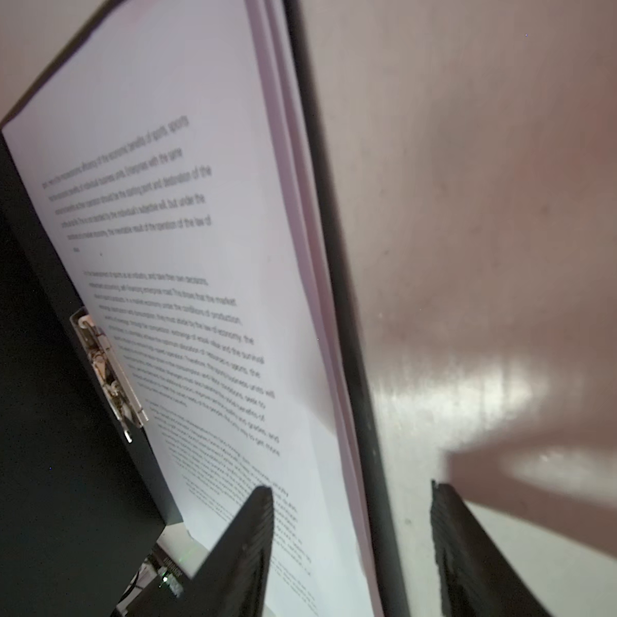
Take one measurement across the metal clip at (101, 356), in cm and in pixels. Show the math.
Physical span ≈ 8.4 cm
Edge pixels: (79, 310), (135, 426)
Span in the image = √((135 − 79)² + (426 − 310)²) = 129 px
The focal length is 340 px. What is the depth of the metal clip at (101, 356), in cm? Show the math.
Distance = focal length × physical span ÷ span in the image = 340 × 8.4 ÷ 129 = 22.1 cm
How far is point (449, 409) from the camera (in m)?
0.09
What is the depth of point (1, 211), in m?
0.19
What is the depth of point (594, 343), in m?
0.06
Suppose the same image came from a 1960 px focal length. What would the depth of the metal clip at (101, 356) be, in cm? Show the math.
Distance = focal length × physical span ÷ span in the image = 1960 × 8.4 ÷ 129 = 127.6 cm
